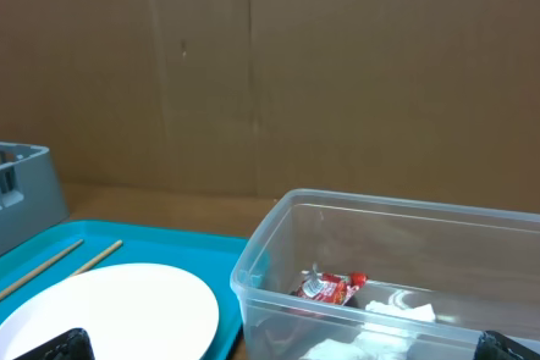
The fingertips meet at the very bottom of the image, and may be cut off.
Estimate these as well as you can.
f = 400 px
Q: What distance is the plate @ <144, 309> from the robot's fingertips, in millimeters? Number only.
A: 318
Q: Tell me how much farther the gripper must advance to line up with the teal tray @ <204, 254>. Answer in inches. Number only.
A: 13.4
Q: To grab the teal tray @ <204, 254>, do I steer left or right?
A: left
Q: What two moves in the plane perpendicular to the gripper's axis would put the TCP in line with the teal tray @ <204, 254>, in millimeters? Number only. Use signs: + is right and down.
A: [-95, 182]
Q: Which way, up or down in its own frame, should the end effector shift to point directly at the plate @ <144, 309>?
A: down
